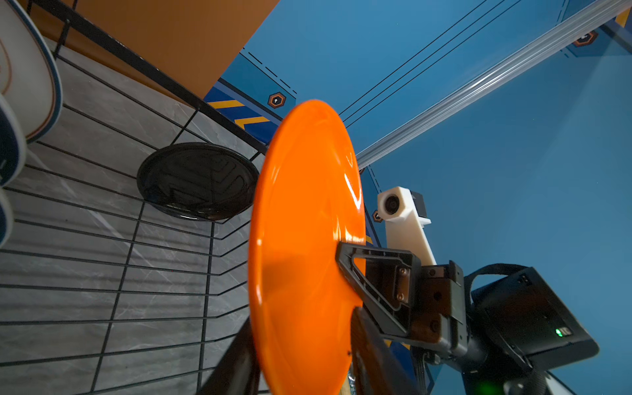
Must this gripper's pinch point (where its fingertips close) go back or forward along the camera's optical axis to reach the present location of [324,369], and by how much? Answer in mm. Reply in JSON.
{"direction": "forward", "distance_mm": 21}

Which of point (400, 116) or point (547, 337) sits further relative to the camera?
point (400, 116)

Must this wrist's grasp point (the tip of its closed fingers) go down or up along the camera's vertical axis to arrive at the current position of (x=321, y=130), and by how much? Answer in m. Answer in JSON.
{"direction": "up", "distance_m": 0.087}

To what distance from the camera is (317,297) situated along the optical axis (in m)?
0.132

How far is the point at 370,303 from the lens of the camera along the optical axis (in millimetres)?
171

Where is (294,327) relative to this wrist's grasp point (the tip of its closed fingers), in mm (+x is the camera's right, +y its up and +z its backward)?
(-5, -8, -11)

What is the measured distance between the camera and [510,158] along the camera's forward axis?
2.089ft

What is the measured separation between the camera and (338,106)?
62.4cm

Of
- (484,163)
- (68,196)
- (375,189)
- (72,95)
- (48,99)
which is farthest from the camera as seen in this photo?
(375,189)

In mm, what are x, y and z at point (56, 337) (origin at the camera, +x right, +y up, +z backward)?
(-232, -124, -203)

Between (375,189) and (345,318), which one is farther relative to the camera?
(375,189)

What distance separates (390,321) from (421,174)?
0.703 meters

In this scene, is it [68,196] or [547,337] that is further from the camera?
[68,196]

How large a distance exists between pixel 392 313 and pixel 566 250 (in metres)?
0.685

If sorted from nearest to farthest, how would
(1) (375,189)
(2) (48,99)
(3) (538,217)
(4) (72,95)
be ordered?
1. (2) (48,99)
2. (4) (72,95)
3. (3) (538,217)
4. (1) (375,189)

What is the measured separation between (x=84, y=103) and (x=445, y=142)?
0.887m

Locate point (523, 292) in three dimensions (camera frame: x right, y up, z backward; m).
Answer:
(0.185, -0.079, -0.189)

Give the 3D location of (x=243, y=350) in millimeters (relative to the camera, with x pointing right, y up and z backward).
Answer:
(-20, -46, -69)

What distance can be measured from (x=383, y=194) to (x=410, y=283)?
0.328 ft

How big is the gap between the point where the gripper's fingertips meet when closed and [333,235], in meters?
0.077

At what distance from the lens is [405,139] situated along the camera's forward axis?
807 mm

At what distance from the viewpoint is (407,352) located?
13.51 inches

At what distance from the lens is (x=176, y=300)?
0.291 m

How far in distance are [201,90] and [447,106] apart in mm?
733

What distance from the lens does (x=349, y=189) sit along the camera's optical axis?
7.12 inches

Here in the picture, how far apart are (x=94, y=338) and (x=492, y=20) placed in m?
0.892

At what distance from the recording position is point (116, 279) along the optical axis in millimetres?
253
